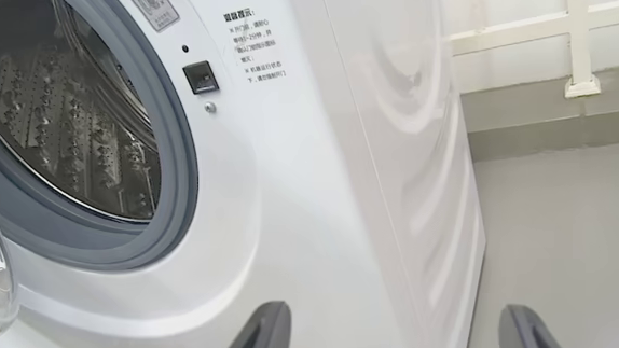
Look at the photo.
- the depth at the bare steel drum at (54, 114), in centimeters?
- 67.5 centimeters
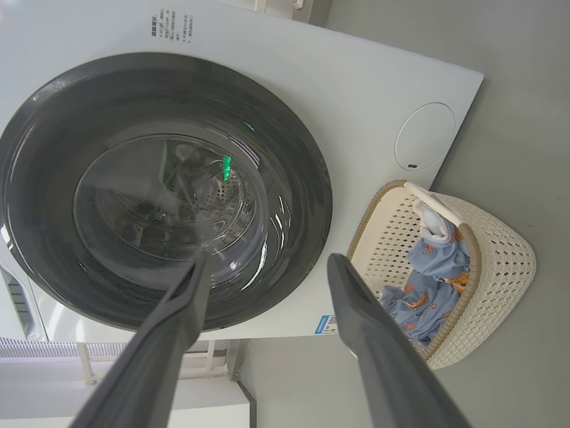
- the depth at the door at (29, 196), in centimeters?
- 35.1 centimeters
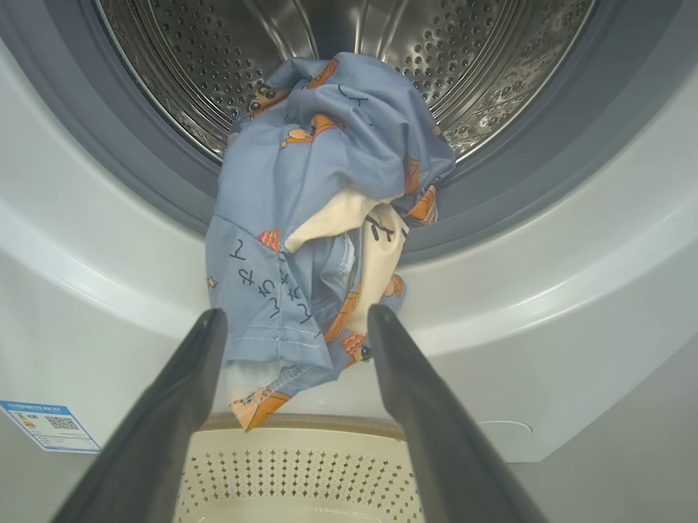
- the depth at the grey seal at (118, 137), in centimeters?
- 17.2 centimeters
